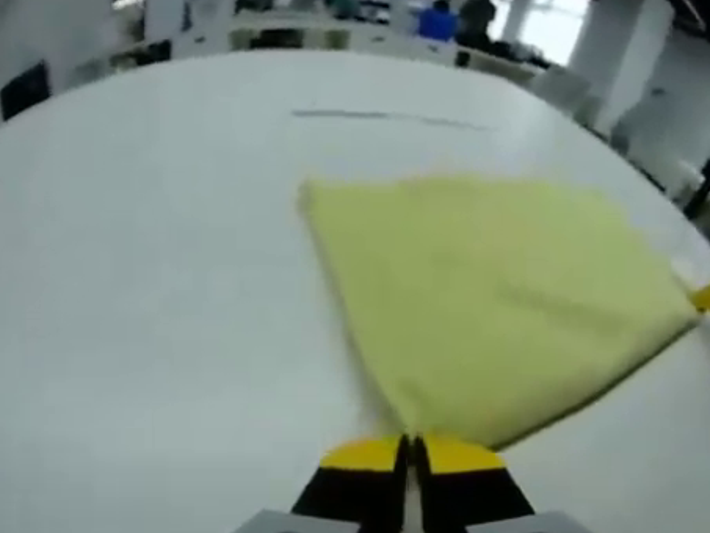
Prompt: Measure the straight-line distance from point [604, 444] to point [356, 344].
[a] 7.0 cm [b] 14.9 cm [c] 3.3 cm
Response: [b] 14.9 cm

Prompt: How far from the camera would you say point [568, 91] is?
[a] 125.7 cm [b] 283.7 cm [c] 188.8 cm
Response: [c] 188.8 cm

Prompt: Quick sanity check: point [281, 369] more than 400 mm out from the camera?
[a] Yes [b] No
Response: [b] No

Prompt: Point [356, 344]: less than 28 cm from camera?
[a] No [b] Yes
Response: [b] Yes

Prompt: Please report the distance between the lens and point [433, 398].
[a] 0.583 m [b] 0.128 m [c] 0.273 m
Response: [b] 0.128 m

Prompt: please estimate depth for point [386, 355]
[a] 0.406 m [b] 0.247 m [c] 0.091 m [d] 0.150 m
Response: [d] 0.150 m

